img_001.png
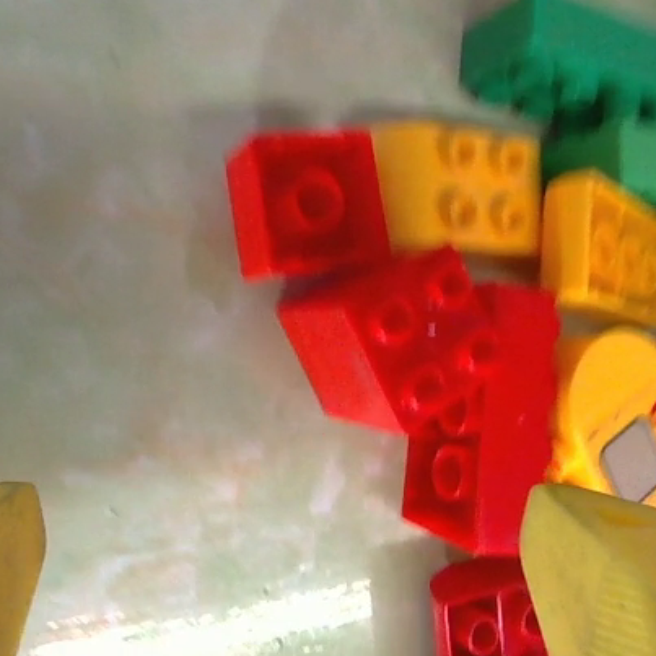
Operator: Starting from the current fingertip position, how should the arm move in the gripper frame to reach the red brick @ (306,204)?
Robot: right by 0.5 cm, up by 1.4 cm and forward by 7.0 cm
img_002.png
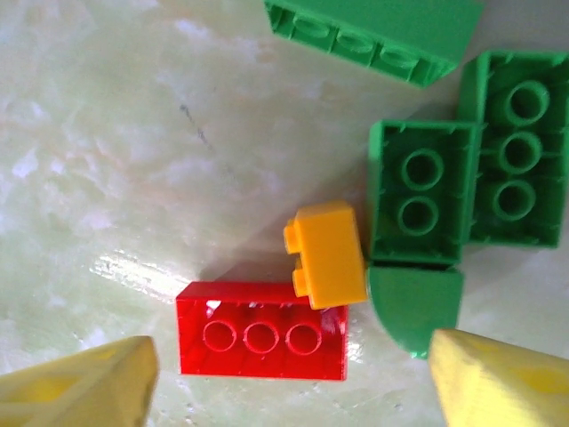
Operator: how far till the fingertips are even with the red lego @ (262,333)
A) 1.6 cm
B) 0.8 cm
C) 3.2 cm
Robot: C
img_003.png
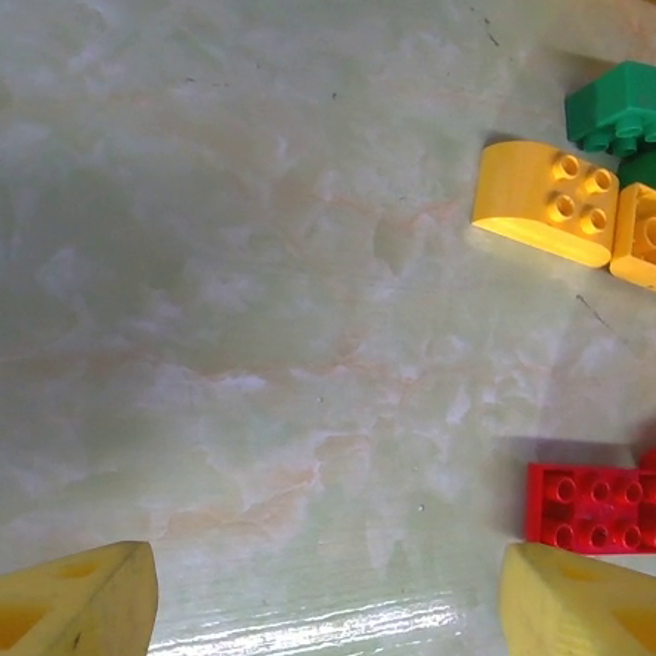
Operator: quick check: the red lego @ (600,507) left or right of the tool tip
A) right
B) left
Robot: A
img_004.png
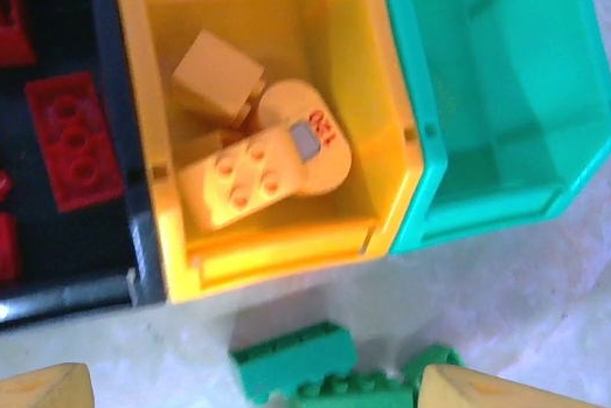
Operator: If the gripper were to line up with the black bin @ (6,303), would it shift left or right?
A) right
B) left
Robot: B
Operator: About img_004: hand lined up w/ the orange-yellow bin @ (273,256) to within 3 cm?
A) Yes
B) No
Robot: B
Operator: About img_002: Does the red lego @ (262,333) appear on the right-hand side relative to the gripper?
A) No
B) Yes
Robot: A
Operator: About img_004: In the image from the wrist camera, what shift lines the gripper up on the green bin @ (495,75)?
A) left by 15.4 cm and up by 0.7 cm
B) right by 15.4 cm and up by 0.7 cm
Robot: B
